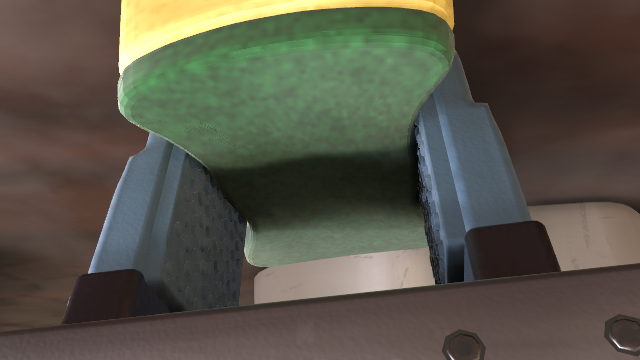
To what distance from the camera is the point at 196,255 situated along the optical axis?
0.327 ft

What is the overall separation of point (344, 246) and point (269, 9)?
0.088 meters

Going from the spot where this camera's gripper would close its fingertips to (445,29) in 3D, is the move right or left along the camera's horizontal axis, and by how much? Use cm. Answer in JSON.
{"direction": "right", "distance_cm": 2.0}

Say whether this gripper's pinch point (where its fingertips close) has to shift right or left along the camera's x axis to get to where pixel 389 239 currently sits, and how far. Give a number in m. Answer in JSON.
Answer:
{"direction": "right", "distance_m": 0.021}

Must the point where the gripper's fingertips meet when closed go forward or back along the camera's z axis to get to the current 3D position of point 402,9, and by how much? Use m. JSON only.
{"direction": "back", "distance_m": 0.048}

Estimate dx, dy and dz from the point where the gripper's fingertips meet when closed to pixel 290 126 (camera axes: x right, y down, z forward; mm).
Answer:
(-5, 4, -32)

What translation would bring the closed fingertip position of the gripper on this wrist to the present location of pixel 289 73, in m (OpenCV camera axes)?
(-0.004, -0.004, -0.045)

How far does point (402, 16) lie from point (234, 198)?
58 millimetres

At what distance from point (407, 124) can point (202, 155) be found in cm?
3.9

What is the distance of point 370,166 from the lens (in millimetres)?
112

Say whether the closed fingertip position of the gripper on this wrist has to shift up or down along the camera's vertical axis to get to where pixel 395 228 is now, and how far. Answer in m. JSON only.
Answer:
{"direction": "down", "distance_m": 0.027}

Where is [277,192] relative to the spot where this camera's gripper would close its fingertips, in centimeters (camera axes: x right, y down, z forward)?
(-0.9, 1.6, -1.0)

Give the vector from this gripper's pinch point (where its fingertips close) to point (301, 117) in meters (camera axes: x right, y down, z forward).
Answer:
(-0.003, 0.002, -0.034)

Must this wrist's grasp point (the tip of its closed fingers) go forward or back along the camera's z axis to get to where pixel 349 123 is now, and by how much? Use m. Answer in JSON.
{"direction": "back", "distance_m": 0.033}

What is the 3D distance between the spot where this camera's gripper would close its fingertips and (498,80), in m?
0.053

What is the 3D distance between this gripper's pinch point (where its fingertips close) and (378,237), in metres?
0.041

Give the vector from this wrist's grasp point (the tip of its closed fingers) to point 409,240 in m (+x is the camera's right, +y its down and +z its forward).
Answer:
(0.027, 0.031, 0.024)

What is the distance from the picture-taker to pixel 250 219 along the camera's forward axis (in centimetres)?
13.0

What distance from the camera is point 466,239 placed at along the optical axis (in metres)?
0.078

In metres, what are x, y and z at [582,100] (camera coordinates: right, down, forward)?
(0.077, -0.023, 0.155)
